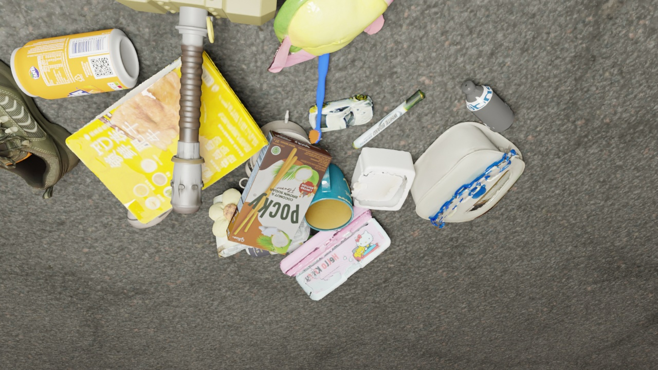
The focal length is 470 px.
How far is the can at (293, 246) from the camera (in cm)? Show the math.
Endpoints: (247, 253), (309, 230)
True size ≈ 13.0 cm
Size in pixels = √((309 − 247)² + (253 − 230)²) = 66 px
Distance from the camera = focal length × true size ÷ size in pixels = 470 × 13.0 ÷ 66 = 92.6 cm
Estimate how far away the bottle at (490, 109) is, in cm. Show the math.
Endpoints: (463, 82), (508, 128)
True size ≈ 10.1 cm
Size in pixels = √((508 − 463)² + (128 − 82)²) = 64 px
Distance from the camera = focal length × true size ÷ size in pixels = 470 × 10.1 ÷ 64 = 74.2 cm
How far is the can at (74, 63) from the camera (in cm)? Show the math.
Endpoints: (12, 75), (138, 57)
True size ≈ 17.1 cm
Size in pixels = √((138 − 12)² + (75 − 57)²) = 127 px
Distance from the camera = focal length × true size ÷ size in pixels = 470 × 17.1 ÷ 127 = 63.3 cm
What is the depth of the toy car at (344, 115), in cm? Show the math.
Endpoints: (309, 121), (373, 106)
True size ≈ 10.4 cm
Size in pixels = √((373 − 309)² + (121 − 106)²) = 66 px
Distance from the camera = focal length × true size ÷ size in pixels = 470 × 10.4 ÷ 66 = 74.1 cm
